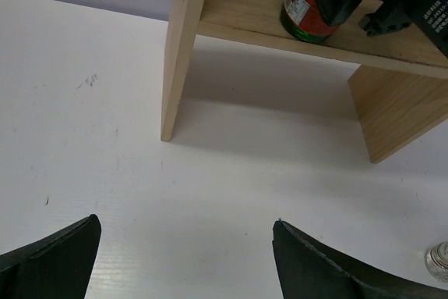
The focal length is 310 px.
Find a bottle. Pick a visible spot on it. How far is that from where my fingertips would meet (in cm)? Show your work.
Where the fingertips would meet: pixel (185, 225), depth: about 14.9 cm
Bottle: pixel (436, 255), depth: about 47.2 cm
Forward = object depth - fingertip depth = 47.2 - 14.9 = 32.3 cm
Right of the fingertips: about 38.0 cm
Down from the fingertips: about 8.6 cm
Straight-line distance = sqrt(forward^2 + right^2 + down^2) = sqrt(32.3^2 + 38.0^2 + 8.6^2) = 50.6 cm
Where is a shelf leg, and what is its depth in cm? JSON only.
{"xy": [400, 105], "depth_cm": 50.2}
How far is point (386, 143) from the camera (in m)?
0.53
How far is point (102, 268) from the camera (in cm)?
38.6
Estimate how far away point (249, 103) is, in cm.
54.7
